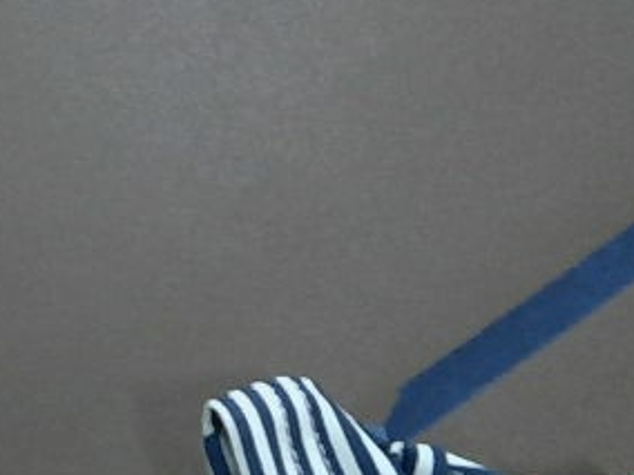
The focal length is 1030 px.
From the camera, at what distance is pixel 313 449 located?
0.198 meters

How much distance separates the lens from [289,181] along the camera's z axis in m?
0.238

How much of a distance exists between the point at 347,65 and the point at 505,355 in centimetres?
7.7

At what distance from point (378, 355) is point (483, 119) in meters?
0.061

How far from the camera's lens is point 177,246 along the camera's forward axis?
9.13 inches

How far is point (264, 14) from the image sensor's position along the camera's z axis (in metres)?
0.253

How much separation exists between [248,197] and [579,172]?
0.073m

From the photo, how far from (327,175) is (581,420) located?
2.93 inches

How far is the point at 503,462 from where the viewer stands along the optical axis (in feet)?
0.711

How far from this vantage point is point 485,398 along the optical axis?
22.1cm

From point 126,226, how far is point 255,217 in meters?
0.030

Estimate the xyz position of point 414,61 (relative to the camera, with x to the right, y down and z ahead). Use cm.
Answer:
(2.3, -4.2, 24.9)

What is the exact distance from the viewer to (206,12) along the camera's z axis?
25.3cm

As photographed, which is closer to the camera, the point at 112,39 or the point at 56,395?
the point at 56,395

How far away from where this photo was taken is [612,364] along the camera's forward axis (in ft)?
0.736

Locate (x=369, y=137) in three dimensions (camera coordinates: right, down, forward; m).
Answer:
(0.012, -0.023, 0.242)

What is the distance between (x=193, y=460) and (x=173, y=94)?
8.7 cm

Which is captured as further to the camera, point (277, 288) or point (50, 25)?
point (50, 25)

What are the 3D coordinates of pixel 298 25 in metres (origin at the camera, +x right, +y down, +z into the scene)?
(-0.005, -0.052, 0.252)

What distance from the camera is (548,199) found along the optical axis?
0.777ft
